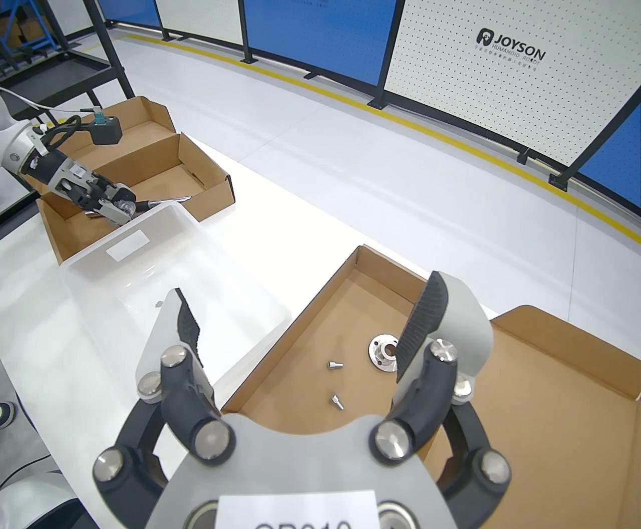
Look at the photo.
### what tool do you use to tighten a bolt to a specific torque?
A torque wrench

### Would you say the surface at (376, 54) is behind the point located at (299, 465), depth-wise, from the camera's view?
Yes.

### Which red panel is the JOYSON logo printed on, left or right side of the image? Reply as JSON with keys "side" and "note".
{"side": "right", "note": "The panel with the JOYSON logo is white, not red."}

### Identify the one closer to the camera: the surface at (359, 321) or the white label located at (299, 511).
The white label located at (299, 511).

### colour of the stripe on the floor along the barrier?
Yellow

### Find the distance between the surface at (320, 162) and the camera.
~128.1 cm.

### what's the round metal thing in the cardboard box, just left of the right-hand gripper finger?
A flanged metal part

